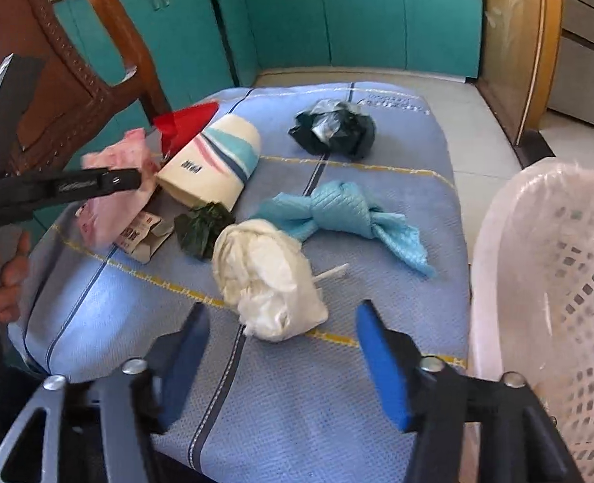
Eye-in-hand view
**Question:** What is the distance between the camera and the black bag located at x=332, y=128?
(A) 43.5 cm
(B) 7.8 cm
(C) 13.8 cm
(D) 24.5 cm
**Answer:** D

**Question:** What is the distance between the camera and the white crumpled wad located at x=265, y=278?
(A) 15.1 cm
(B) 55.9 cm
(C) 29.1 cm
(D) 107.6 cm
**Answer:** A

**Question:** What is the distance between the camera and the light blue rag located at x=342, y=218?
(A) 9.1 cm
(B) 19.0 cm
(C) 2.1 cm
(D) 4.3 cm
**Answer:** B

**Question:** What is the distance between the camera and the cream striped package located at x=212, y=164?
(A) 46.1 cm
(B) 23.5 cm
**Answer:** B

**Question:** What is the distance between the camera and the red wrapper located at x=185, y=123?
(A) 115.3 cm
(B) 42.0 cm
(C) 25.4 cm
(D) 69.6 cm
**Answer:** C

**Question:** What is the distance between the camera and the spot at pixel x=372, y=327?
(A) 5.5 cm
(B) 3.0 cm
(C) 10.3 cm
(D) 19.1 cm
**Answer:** C

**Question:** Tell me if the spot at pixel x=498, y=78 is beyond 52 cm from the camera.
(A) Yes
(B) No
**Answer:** A

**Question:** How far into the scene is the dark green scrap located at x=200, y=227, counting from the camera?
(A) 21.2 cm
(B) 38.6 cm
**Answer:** A

